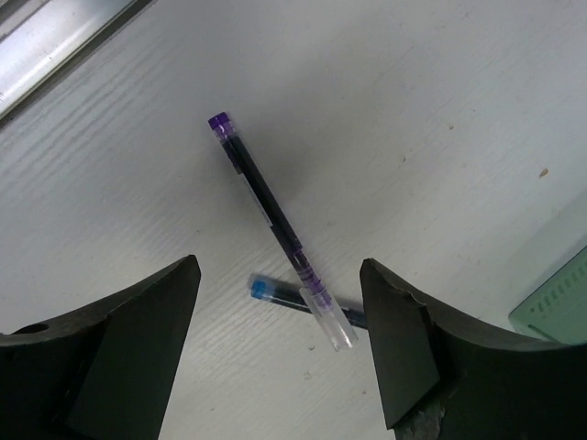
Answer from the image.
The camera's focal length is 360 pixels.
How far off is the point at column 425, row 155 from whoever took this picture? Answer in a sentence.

I'd say 20.6 centimetres.

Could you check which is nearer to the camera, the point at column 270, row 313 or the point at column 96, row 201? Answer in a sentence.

The point at column 96, row 201 is nearer the lens.

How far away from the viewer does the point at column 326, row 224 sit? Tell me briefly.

20.0 centimetres or so.

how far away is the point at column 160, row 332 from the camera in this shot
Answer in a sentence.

It's 10.8 centimetres away.

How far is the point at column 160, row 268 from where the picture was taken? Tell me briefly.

18.3 centimetres, roughly.

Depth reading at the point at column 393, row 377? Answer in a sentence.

I'd estimate 10.1 centimetres.

